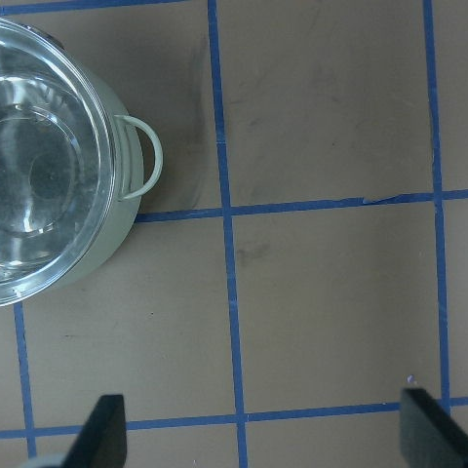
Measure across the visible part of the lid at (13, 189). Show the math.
True span: about 22.5 cm
Opposite edges: (13, 22), (13, 301)
Apparent span = 301 - 22 = 279 px
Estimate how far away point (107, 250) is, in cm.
42.7
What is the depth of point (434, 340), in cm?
51.2
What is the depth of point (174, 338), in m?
0.51
